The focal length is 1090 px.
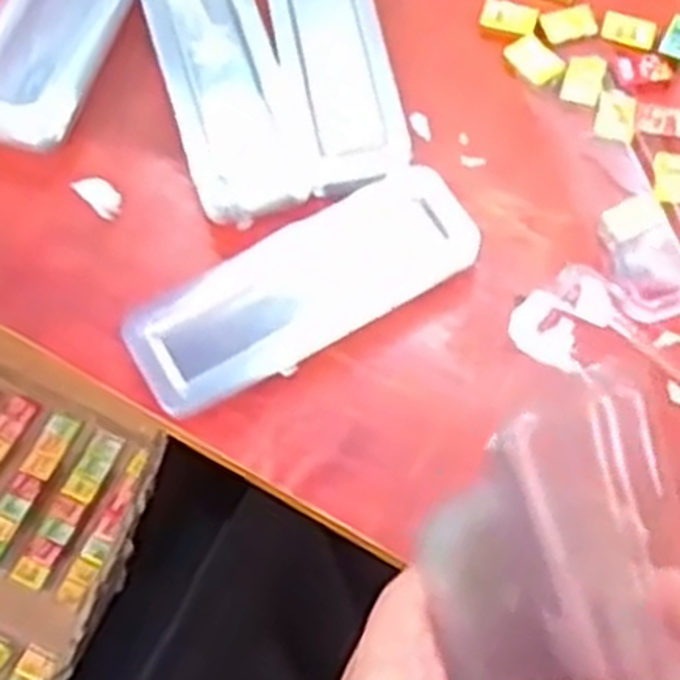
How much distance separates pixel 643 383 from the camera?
1.380 ft

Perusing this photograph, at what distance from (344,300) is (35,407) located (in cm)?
52.5

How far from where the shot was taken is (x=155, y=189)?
47.6 centimetres

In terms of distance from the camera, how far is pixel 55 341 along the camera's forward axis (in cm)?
46.0

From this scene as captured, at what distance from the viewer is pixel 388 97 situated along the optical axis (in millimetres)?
482

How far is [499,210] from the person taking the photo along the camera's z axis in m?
0.465

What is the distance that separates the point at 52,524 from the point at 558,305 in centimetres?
52.6

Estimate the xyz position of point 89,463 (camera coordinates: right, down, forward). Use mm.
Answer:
(-189, 93, 863)

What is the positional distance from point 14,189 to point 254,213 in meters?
0.109

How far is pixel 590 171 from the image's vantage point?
1.533 ft

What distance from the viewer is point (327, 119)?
473mm

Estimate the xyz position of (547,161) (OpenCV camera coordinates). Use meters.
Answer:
(0.092, -0.079, 0.474)

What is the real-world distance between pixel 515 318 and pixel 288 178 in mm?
115

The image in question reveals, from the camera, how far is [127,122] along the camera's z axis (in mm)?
489

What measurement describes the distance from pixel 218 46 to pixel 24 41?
3.56 inches

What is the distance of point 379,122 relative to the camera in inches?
18.65

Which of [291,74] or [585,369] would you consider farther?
[291,74]

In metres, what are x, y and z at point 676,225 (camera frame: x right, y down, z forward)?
(0.141, -0.048, 0.443)

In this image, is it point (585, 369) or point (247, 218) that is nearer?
point (585, 369)

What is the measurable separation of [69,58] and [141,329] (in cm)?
15.2
